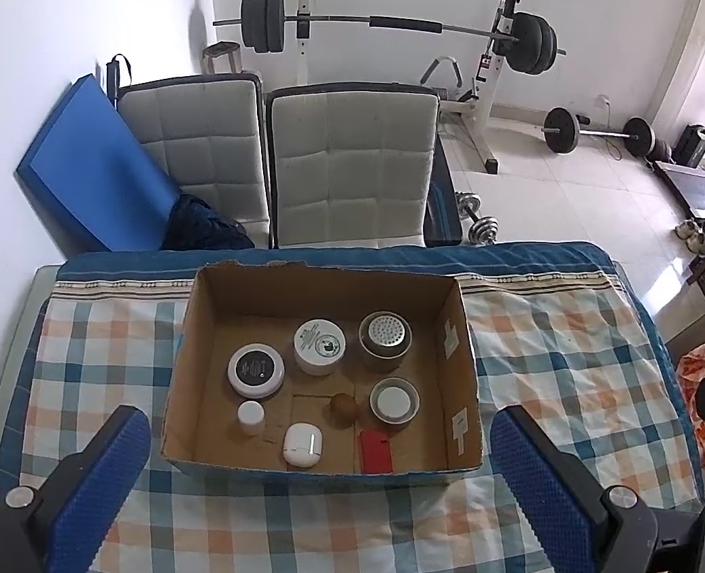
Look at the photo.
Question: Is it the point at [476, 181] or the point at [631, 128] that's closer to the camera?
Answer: The point at [476, 181]

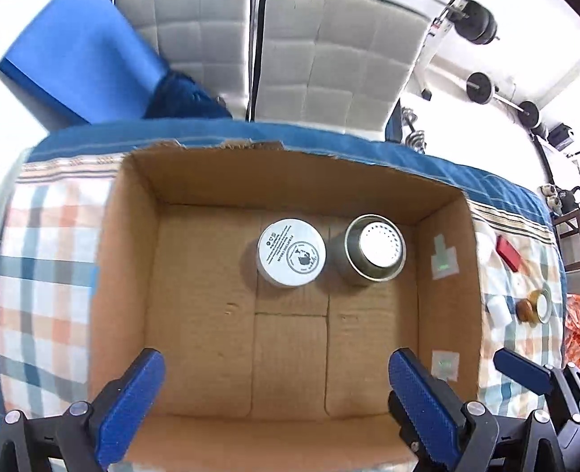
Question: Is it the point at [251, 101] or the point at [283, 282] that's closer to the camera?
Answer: The point at [283, 282]

